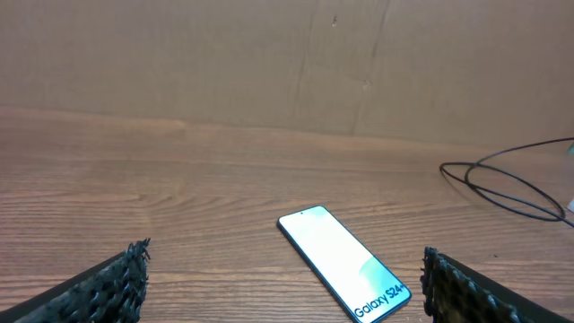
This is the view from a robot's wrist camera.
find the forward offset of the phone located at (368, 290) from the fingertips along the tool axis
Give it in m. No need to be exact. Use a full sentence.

The axial distance from the jaws to the phone located at (368, 290) is 0.14 m.

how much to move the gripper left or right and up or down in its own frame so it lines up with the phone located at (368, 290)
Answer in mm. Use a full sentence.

To center the phone located at (368, 290) on the tool axis, the gripper moves 82 mm to the right and 174 mm down.

